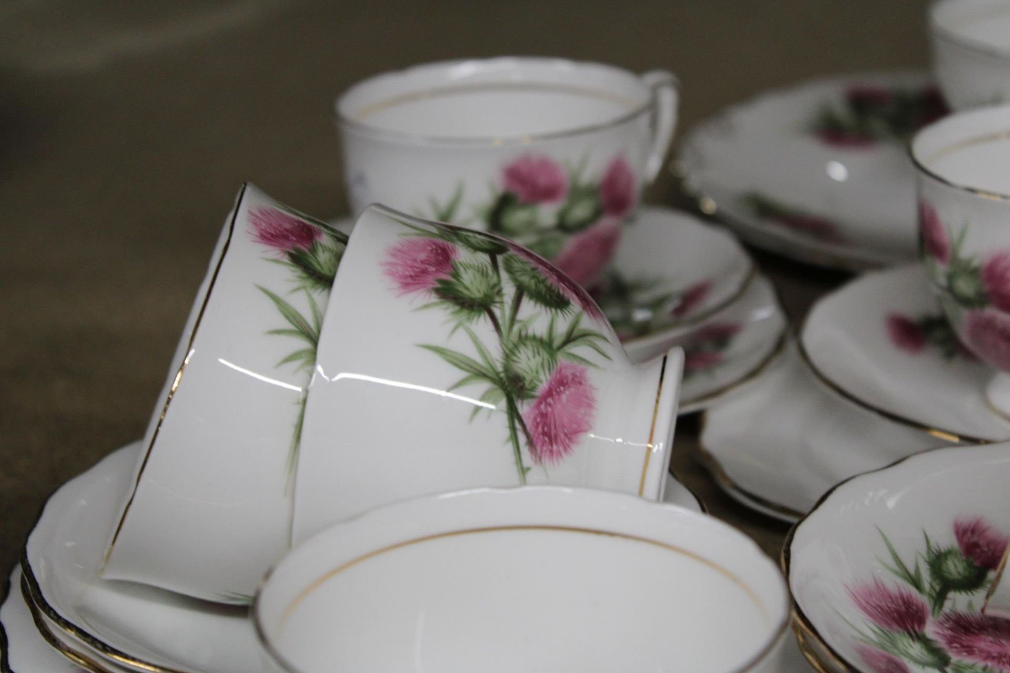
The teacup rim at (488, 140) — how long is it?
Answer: I make the teacup rim at (488, 140) about 8.5 cm.
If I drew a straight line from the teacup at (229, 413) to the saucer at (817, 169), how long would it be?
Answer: They're about 29.8 cm apart.
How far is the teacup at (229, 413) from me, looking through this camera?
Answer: I'd say 33.4 cm.
